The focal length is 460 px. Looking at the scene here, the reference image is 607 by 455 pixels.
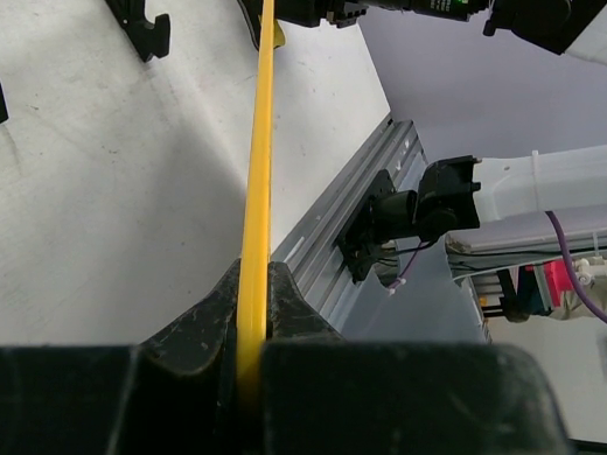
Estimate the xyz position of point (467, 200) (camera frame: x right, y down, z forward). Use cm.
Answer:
(18.7, -3.2, 53.3)

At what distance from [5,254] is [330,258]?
1.180ft

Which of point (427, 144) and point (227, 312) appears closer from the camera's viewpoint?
point (227, 312)

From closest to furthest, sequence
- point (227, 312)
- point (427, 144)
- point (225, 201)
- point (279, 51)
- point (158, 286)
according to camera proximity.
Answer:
point (227, 312)
point (158, 286)
point (225, 201)
point (279, 51)
point (427, 144)

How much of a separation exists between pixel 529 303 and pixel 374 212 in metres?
1.355

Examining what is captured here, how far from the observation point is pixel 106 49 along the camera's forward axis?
32.4 centimetres

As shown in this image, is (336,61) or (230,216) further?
(336,61)

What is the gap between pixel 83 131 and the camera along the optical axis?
0.299m

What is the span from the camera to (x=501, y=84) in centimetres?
75.5

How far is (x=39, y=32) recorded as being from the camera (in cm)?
28.2

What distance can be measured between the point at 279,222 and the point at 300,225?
4.0 centimetres

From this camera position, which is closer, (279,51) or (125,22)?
(125,22)

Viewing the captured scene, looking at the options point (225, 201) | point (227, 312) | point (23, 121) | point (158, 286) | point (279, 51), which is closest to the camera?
point (227, 312)

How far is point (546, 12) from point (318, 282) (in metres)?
0.324

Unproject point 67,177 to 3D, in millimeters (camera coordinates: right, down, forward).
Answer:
(-151, -32, 284)

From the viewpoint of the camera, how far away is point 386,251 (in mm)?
652

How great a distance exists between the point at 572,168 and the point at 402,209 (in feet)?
0.630

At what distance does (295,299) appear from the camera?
108mm

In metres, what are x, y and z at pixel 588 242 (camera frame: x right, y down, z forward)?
(0.496, 0.025, 0.819)

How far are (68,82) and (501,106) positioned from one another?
691 millimetres

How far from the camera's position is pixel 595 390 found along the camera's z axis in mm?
2500

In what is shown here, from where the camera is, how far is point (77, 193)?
288mm

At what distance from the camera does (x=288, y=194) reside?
49.1cm
